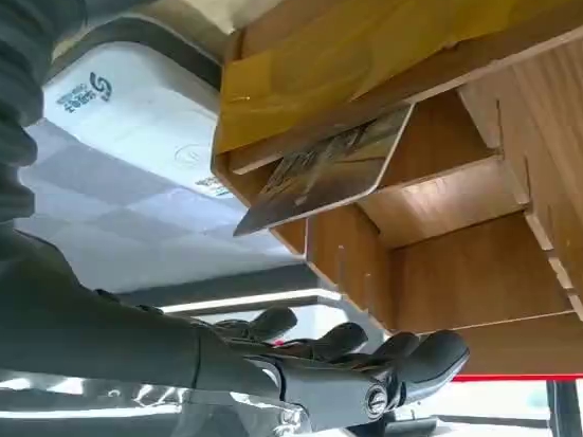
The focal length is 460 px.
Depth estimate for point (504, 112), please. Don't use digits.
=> Fourteen centimetres
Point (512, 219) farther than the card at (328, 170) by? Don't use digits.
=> Eight centimetres
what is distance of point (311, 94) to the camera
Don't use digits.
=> Sixteen centimetres
